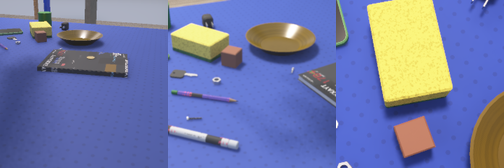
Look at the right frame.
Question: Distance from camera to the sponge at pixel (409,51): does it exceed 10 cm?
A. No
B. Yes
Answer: B.

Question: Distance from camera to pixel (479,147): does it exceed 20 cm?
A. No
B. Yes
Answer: B.

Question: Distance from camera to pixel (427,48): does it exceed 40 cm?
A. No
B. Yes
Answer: A.

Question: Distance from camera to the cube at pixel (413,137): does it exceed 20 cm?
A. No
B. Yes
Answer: B.

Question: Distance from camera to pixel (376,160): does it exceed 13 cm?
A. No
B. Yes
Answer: B.

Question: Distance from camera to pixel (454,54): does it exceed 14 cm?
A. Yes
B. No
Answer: A.

